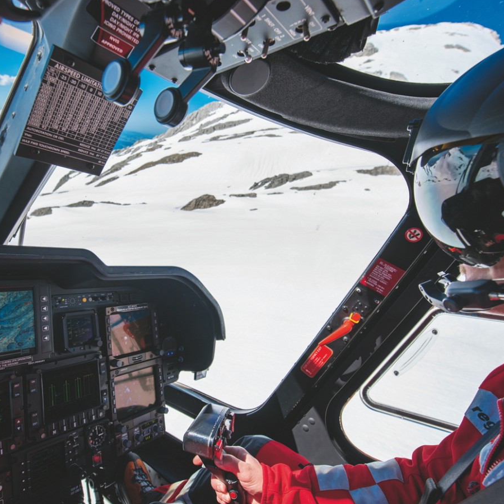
the airspeed limitations placard located at (73,117)/the pilot's boot closer to camera	The airspeed limitations placard.
the helmet visor/the point at (255,388) closer to camera	The helmet visor.
the point at (172,298)/the point at (39,442) closer to camera	The point at (39,442).
direct distance the helmet visor located at (466,203)–the airspeed limitations placard located at (73,117)	603 mm.
camera depth of the point at (422,382)	1063 mm.
range the point at (255,388) to the pilot's boot located at (136,484)	446 mm.
